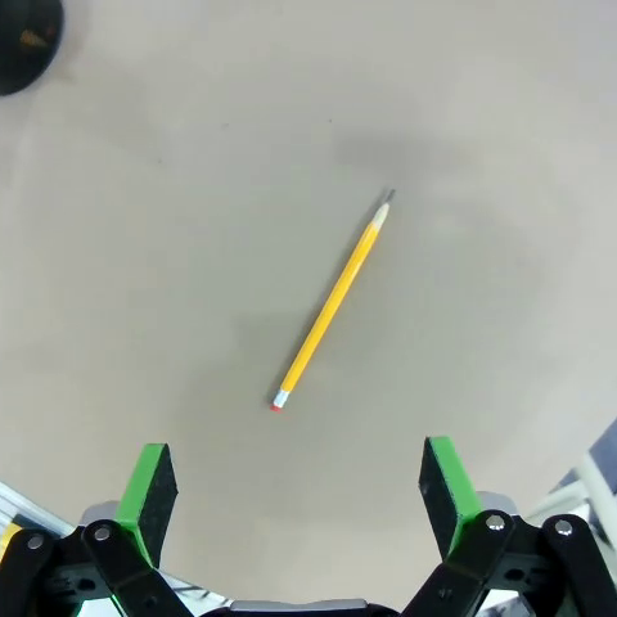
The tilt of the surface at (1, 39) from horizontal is 90 degrees.
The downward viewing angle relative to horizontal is 71 degrees.
